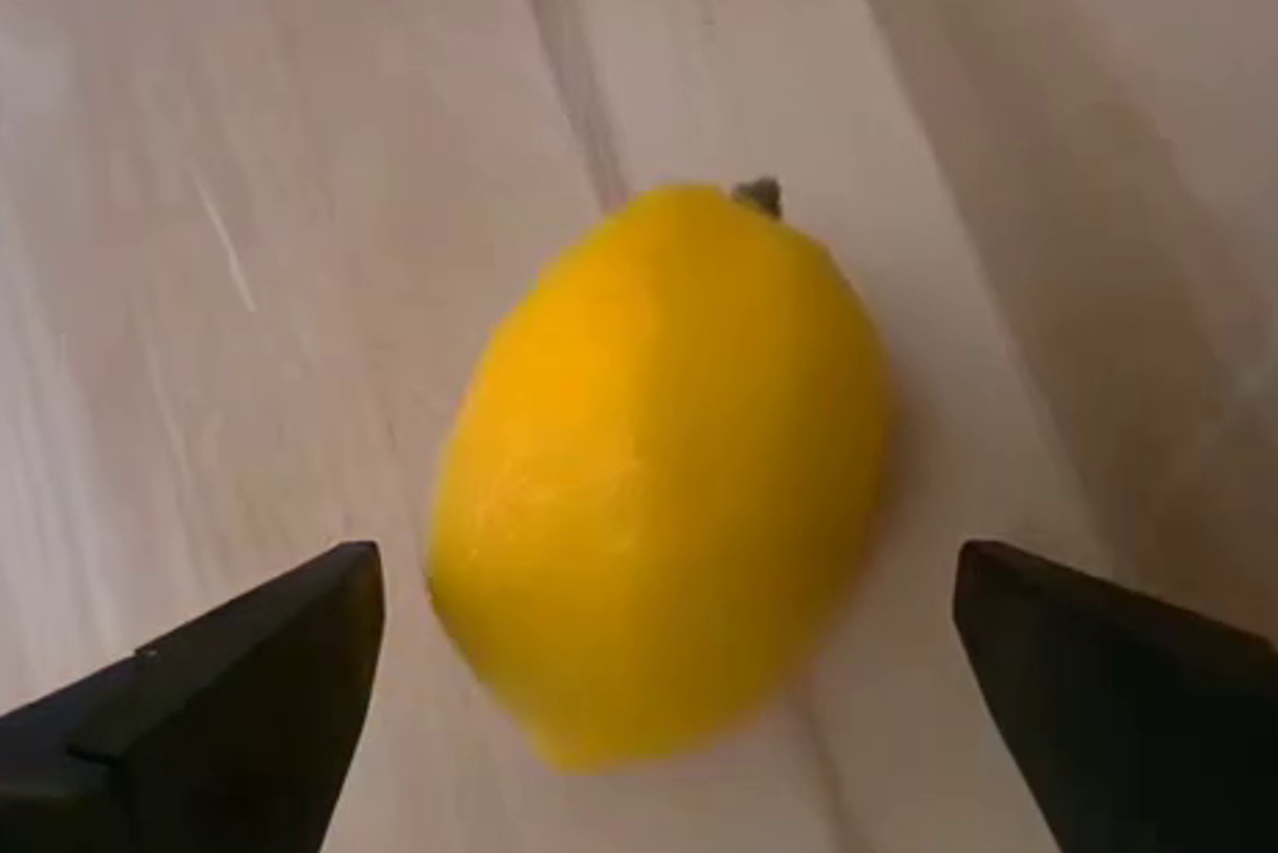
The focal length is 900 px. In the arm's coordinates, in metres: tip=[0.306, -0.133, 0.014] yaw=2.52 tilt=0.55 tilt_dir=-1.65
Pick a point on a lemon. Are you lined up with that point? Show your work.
Lemon: pixel (658, 478)
Spot straight below the gripper: (671, 598)
Offset right in the image ≈ 0.004 m
Offset up in the image ≈ 0.013 m
Image right, in the arm's axes = (cos(yaw), sin(yaw)) = (cos(2.52), sin(2.52)) = (-0.813, 0.582)
Image up, in the arm's axes = (-sin(yaw), cos(yaw)) = (-0.582, -0.813)
Move = offset right * image right + offset up * image up = 0.004 * (-0.813, 0.582) + 0.013 * (-0.582, -0.813) = (-0.011, -0.008) m
New position = tip + move = (0.306, -0.133) + (-0.011, -0.008) = (0.295, -0.141) m
Length of the move = sqrt((-0.011)^2 + (-0.008)^2) = 0.014 m
Lined up (within 0.02 m)? 0.014 < 0.02, so yes
